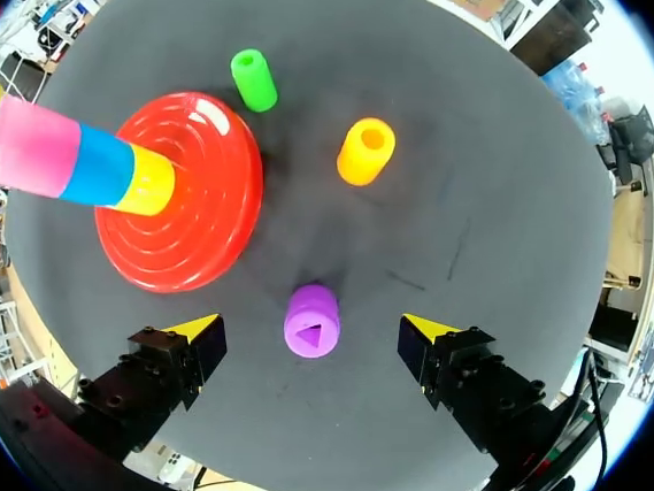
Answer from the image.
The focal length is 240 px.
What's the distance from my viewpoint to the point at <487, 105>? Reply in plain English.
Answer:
17.4 cm.
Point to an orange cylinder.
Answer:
<366, 151>
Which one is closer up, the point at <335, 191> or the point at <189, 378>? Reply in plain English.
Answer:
It's the point at <189, 378>.
